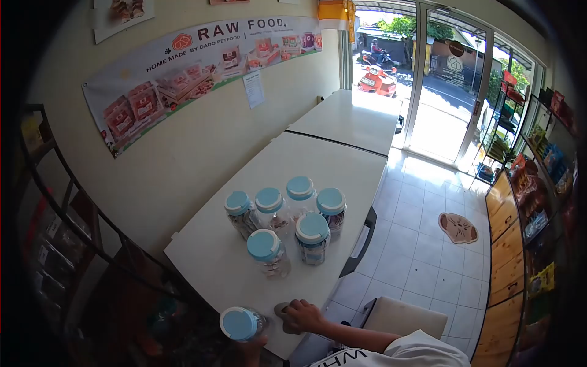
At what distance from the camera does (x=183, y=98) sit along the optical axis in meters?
0.713

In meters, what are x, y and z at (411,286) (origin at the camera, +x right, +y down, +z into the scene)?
(0.905, 0.836, 1.174)

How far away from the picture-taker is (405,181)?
200.1 centimetres

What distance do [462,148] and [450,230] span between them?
49.35 inches

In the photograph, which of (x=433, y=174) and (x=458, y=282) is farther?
(x=433, y=174)

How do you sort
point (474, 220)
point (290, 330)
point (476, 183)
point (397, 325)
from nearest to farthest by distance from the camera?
point (290, 330) < point (397, 325) < point (474, 220) < point (476, 183)

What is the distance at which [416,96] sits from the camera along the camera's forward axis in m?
1.796

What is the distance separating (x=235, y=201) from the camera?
0.587m

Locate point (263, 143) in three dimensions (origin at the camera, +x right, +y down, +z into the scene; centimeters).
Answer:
(-25.5, -27.1, 121.0)

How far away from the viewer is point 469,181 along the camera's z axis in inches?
72.13

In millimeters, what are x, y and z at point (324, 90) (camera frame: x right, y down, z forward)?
(296, -1215, 2217)

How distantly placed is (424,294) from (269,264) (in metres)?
1.392

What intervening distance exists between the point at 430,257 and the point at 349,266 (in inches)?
49.91

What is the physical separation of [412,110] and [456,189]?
4.118 feet

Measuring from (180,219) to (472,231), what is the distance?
250.7 centimetres

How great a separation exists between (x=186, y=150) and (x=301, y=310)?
870 millimetres

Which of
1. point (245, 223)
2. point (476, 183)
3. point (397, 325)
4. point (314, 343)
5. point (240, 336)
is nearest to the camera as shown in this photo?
point (240, 336)

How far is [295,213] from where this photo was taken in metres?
0.712

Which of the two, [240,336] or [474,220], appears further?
[474,220]

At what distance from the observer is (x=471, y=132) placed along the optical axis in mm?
1648

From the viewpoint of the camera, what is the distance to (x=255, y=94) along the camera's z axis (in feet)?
3.649

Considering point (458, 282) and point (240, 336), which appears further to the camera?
point (458, 282)

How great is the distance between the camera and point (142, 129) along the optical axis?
0.577m
